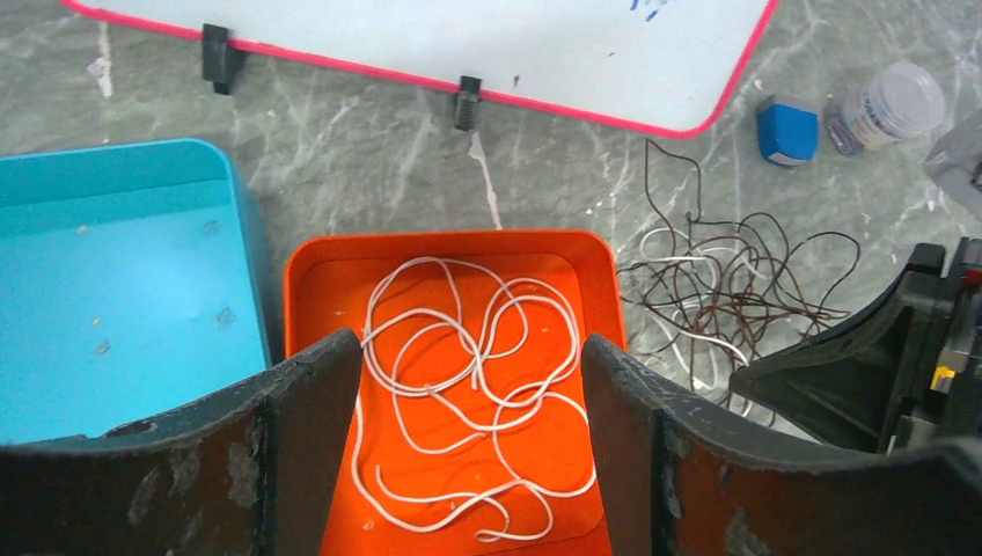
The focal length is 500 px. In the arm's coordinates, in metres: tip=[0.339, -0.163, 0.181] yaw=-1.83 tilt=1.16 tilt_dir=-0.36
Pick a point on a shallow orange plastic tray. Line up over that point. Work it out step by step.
Shallow orange plastic tray: pixel (338, 265)
Spot straight below the gripper: (414, 377)
Error right in the image ≈ -0.051 m
Error up in the image ≈ 0.067 m
Image right, in the arm's axes = (cos(yaw), sin(yaw)) = (cos(-1.83), sin(-1.83)) = (-0.256, -0.967)
Image up, in the arm's axes = (-sin(yaw), cos(yaw)) = (0.967, -0.256)
Move = error right × image right + error up × image up = -0.051 × (-0.256, -0.967) + 0.067 × (0.967, -0.256) = (0.078, 0.032) m
New position = tip + move = (0.339, -0.163) + (0.078, 0.032) = (0.417, -0.131) m
Length of the move = √(0.078² + 0.032²) = 0.084 m
Lined up already (within 0.02 m)? 0.084 ≥ 0.02, so no
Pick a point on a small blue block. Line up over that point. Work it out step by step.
Small blue block: pixel (785, 115)
Spot straight below the gripper: (414, 377)
Error right in the image ≈ 0.283 m
Error up in the image ≈ 0.213 m
Image right, in the arm's axes = (cos(yaw), sin(yaw)) = (cos(-1.83), sin(-1.83)) = (-0.256, -0.967)
Image up, in the arm's axes = (-sin(yaw), cos(yaw)) = (0.967, -0.256)
Move = error right × image right + error up × image up = 0.283 × (-0.256, -0.967) + 0.213 × (0.967, -0.256) = (0.134, -0.328) m
New position = tip + move = (0.339, -0.163) + (0.134, -0.328) = (0.473, -0.491) m
Length of the move = √(0.134² + (-0.328)²) = 0.354 m
Lined up already (within 0.02 m)? 0.354 ≥ 0.02, so no
